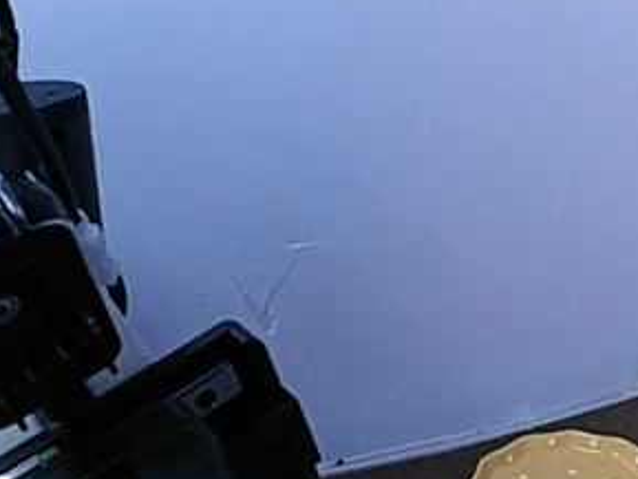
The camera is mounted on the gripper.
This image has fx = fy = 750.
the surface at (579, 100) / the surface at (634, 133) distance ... 0.085 metres
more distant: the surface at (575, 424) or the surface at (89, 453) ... the surface at (575, 424)
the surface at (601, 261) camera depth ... 0.782 metres
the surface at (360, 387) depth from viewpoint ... 0.749 metres
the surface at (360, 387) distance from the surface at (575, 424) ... 0.229 metres
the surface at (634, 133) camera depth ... 0.744 metres
